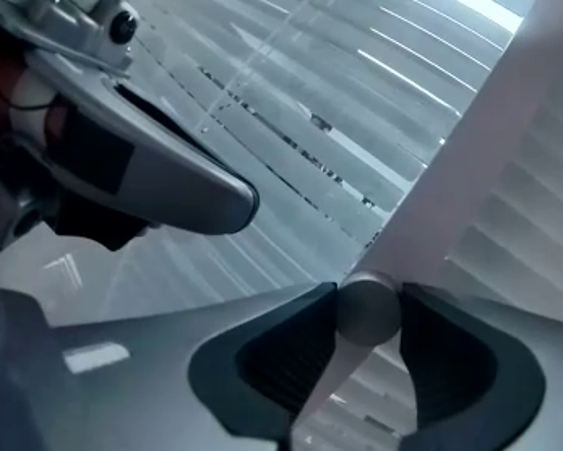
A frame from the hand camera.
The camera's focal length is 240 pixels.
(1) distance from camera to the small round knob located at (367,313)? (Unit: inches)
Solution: 4.2 in, roughly.
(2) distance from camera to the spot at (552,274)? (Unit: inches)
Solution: 3.5 in, roughly.
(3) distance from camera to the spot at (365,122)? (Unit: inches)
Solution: 5.4 in, roughly.
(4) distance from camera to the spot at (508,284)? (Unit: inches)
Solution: 4.0 in, roughly.
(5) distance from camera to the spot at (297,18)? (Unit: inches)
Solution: 6.2 in, roughly.
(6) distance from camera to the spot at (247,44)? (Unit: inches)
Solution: 7.0 in, roughly.
